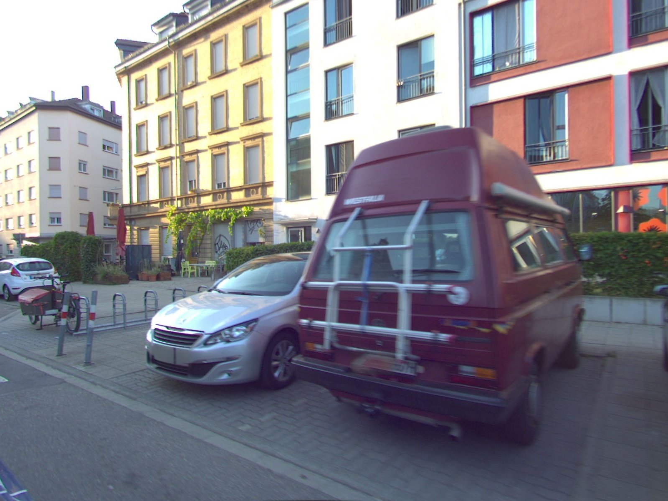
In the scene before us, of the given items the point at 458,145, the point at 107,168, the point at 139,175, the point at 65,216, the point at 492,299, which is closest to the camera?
the point at 492,299

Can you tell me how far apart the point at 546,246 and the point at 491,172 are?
2514 mm

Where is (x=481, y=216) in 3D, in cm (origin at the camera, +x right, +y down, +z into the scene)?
(102, -23, 294)

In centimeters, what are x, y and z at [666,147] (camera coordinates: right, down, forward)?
(1006, -304, 1306)

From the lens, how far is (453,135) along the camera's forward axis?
11.1 feet

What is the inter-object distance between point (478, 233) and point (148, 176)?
30675 millimetres

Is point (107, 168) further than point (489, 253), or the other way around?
point (107, 168)

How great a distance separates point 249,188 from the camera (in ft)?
76.7

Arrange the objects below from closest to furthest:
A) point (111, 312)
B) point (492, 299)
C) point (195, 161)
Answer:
point (492, 299)
point (111, 312)
point (195, 161)

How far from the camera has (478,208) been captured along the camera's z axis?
2.96 meters

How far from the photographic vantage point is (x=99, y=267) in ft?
65.5

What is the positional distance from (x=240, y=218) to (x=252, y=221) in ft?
2.44

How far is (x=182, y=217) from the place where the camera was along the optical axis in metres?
26.8

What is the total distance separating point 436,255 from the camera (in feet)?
9.35

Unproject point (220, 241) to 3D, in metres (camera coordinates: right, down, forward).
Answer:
(-6.93, -0.54, 25.21)

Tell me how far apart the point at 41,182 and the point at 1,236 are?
1302 cm

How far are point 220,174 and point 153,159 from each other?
7.36 metres

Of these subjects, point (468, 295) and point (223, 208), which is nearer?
point (468, 295)

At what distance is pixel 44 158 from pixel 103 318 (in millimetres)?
41530

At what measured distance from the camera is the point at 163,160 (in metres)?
28.0

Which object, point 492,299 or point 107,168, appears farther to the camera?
point 107,168

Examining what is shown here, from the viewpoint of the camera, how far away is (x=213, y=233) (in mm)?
25519

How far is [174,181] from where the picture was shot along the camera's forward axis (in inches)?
1087
